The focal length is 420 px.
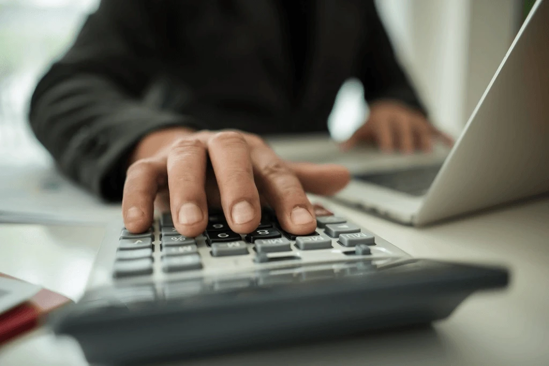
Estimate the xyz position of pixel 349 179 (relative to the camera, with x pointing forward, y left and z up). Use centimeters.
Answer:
(39, -7, 0)

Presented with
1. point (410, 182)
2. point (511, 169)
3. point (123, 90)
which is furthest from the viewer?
point (123, 90)

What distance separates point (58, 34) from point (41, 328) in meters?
1.97

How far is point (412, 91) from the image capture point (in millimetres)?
1001

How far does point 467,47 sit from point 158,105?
3.63 ft

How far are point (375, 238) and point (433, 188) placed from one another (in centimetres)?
9

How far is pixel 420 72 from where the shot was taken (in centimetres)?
174

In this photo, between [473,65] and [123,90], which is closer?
[123,90]

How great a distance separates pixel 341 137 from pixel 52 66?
3.46 feet

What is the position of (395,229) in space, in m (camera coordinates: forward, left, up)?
(0.37, -0.11, -0.04)

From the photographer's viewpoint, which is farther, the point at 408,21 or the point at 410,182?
the point at 408,21

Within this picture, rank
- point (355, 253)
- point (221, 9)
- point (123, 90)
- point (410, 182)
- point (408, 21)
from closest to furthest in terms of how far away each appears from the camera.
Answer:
point (355, 253) → point (410, 182) → point (123, 90) → point (221, 9) → point (408, 21)

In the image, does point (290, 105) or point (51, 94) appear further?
point (290, 105)

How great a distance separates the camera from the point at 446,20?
159 centimetres

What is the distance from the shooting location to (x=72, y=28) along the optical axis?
184cm

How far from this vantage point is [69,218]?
411mm

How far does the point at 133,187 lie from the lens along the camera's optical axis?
31 cm

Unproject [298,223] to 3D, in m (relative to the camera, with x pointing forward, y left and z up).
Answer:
(0.28, -0.02, -0.03)

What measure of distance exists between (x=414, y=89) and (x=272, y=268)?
0.91 m

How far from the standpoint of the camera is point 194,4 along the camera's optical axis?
0.84 metres

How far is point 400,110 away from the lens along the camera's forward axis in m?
0.90

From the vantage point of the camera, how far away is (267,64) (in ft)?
2.92

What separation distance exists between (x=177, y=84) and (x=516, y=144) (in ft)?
2.27
